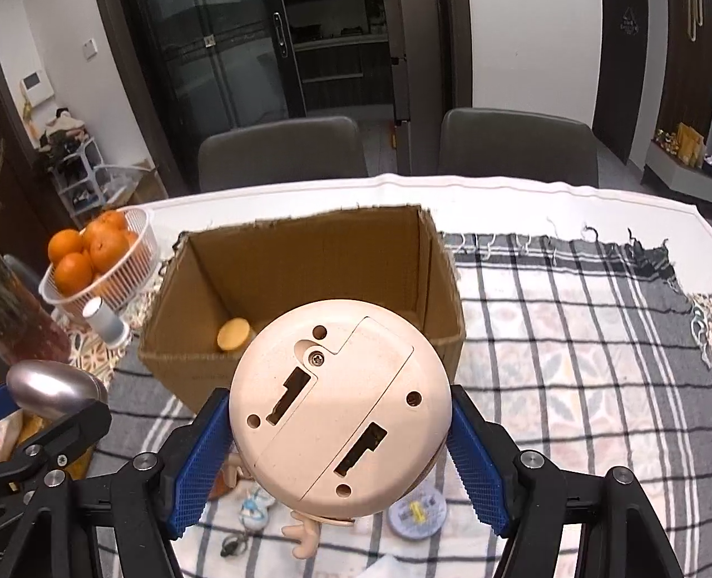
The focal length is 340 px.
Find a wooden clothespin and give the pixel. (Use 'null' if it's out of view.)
null
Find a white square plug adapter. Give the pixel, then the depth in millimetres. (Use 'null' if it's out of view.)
null
